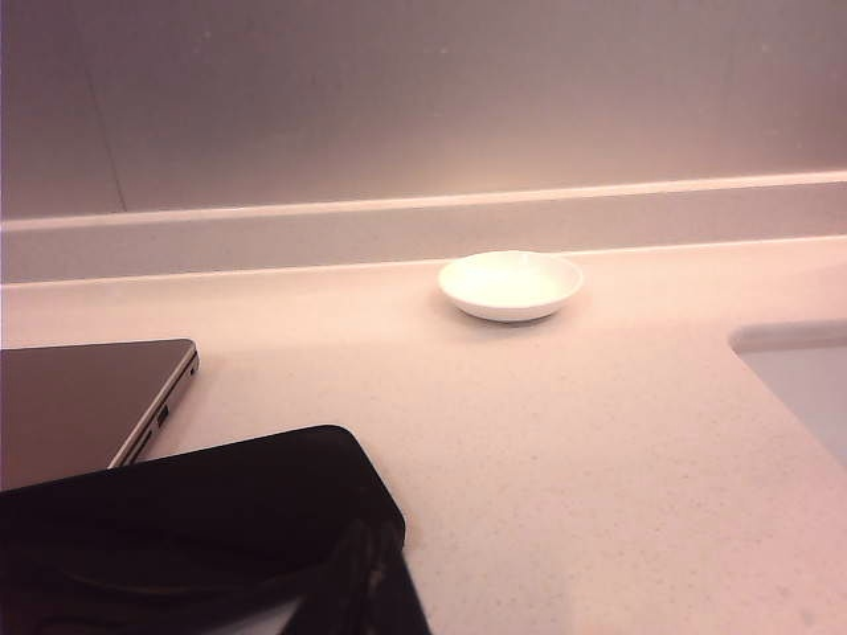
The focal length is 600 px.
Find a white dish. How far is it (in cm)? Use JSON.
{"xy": [495, 285], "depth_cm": 45.8}
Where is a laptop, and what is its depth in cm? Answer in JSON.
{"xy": [84, 409], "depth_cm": 30.3}
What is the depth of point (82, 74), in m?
0.46
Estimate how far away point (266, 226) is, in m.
0.51
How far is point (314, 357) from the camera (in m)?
0.38
